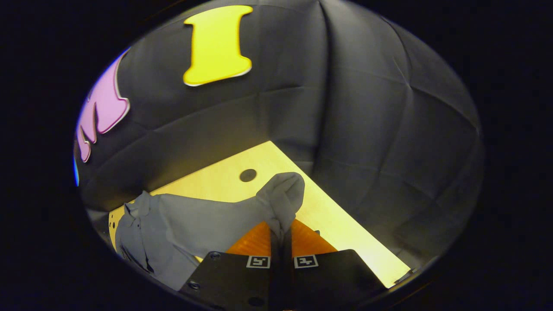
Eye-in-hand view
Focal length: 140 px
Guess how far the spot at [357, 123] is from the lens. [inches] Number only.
14.8

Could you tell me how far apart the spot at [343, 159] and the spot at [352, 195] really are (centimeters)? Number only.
18.2

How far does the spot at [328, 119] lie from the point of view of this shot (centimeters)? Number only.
42.3

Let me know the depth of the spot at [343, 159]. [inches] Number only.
18.3

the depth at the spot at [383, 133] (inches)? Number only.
13.0

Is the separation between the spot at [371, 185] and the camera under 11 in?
No

